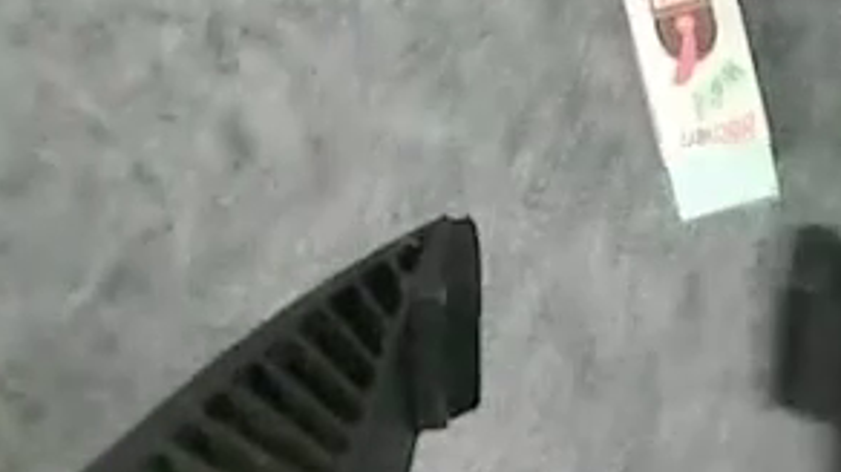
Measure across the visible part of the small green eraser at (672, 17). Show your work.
True size ≈ 1.7 cm
Edge pixels: (630, 27), (740, 1)
Apparent size = √((740 − 630)² + (27 − 1)²) = 113 px
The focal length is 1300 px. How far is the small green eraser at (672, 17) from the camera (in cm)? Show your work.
Depth = focal length × true size / apparent size = 1300 × 1.7 / 113 = 19.6 cm
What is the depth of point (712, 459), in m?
0.214
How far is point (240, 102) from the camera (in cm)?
20.5
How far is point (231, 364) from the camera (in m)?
0.108
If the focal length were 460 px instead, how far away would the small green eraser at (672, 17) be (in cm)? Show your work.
Depth = focal length × true size / apparent size = 460 × 1.7 / 113 = 6.9 cm
